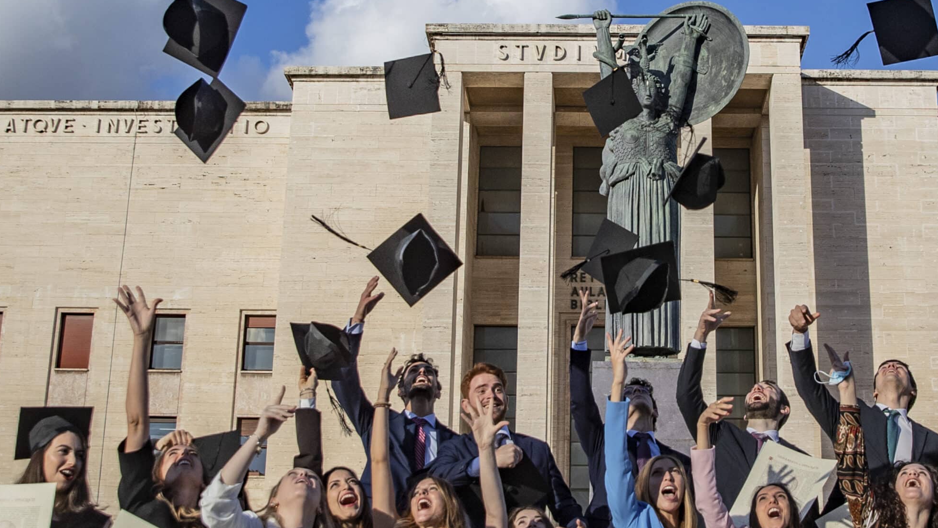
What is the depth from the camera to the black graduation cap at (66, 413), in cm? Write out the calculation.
Edge pixels: (17, 432), (90, 432)
Actual size across the line of sight ~ 34.6 cm
Apparent size = 90 - 17 = 73 px
Focal length ~ 1130 px
Distance from the camera = focal length * actual size / apparent size = 1130 * 34.6 / 73 = 535.6 cm
